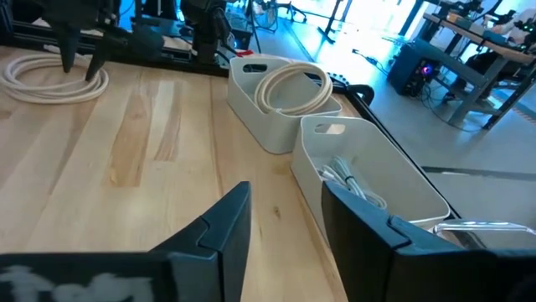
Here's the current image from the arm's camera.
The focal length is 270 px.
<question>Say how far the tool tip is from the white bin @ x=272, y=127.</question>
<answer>322 mm.</answer>
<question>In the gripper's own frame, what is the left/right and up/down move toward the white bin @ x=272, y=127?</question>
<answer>Left: 2 mm, then down: 63 mm.</answer>
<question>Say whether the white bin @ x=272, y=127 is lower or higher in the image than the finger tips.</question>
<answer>Higher.</answer>
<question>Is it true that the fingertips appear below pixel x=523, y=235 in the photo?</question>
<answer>No.</answer>
